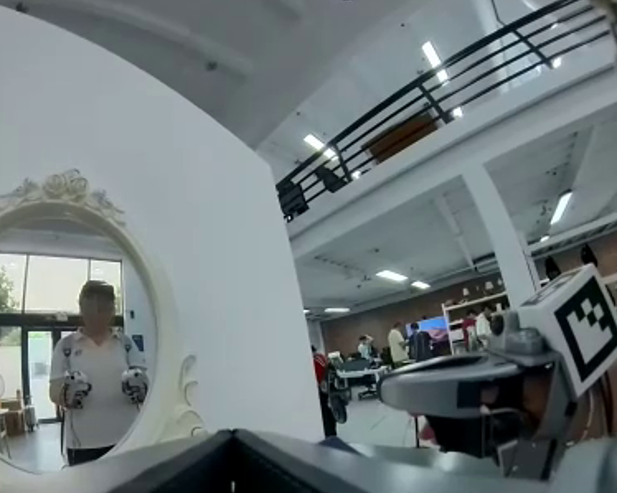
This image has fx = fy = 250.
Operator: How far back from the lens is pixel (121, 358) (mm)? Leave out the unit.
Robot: 374
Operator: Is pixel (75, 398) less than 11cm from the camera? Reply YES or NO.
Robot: NO
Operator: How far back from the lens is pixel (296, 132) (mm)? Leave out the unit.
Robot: 4567
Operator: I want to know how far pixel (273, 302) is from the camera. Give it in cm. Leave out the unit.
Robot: 83
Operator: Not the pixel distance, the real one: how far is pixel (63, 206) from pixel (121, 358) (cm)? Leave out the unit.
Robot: 36
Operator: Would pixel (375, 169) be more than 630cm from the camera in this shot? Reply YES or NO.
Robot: NO
